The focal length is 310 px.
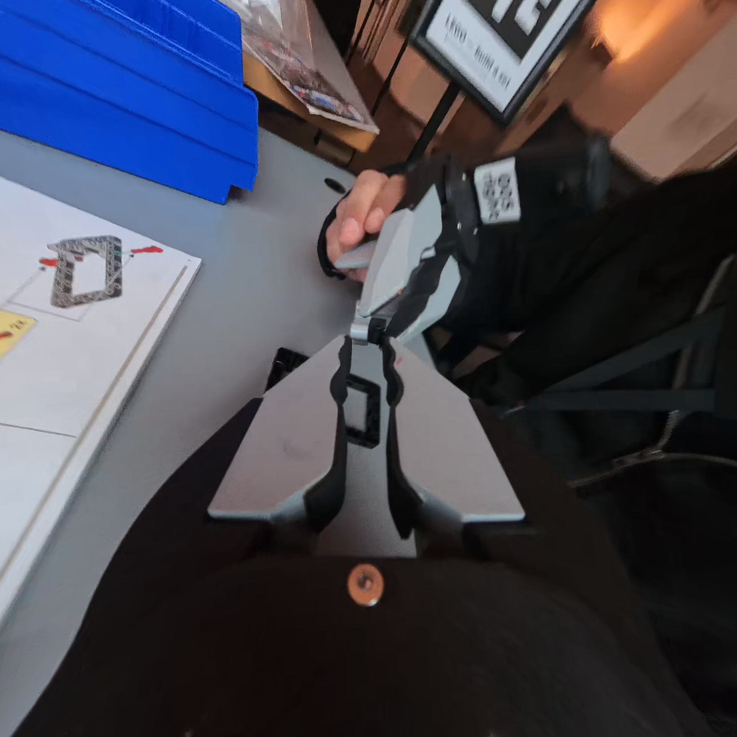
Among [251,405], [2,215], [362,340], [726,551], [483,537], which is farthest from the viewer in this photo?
[726,551]

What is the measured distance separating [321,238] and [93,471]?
231mm

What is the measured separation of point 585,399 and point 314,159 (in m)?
0.488

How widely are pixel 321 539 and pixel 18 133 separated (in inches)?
13.81

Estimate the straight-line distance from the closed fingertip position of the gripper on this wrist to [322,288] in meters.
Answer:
0.174

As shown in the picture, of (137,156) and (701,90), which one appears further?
(701,90)

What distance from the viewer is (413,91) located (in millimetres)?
4758

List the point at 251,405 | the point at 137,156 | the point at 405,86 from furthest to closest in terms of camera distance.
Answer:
the point at 405,86 > the point at 137,156 > the point at 251,405

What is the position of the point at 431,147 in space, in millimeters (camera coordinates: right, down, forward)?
(852, -3005, 4199)

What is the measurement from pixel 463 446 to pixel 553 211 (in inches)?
7.83

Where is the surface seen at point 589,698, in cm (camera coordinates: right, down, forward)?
(2.8, 4.2, 3.9)

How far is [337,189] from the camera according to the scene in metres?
0.460

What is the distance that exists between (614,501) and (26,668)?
35.2cm

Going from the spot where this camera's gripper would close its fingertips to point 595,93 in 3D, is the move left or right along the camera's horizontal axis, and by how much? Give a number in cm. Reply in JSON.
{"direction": "right", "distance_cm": 277.4}

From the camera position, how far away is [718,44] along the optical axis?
2029 millimetres

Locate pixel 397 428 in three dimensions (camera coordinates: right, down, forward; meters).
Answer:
(0.008, 0.017, 0.086)

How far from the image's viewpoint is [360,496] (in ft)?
0.666

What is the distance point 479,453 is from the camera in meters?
0.077

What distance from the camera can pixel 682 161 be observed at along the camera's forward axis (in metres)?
2.183

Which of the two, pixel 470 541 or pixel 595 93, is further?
pixel 595 93

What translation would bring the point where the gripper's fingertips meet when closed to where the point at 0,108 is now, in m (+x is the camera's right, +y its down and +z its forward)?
(-0.247, -0.160, 0.056)

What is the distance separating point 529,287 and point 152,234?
0.397m

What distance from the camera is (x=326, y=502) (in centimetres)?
7.2

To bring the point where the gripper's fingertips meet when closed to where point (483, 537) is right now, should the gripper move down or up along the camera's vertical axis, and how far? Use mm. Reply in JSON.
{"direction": "down", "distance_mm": 48}

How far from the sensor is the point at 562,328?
334mm

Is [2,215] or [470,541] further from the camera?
[2,215]

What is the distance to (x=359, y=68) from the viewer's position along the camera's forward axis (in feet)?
12.308
